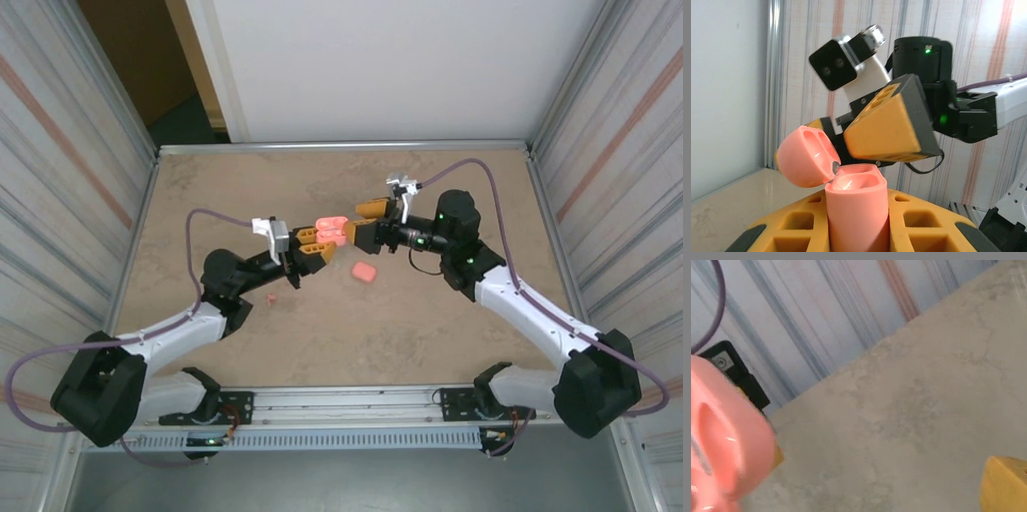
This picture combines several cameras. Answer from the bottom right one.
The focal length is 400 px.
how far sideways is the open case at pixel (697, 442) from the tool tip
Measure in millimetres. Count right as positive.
-39
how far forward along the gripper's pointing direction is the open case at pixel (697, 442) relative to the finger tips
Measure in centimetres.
1.7
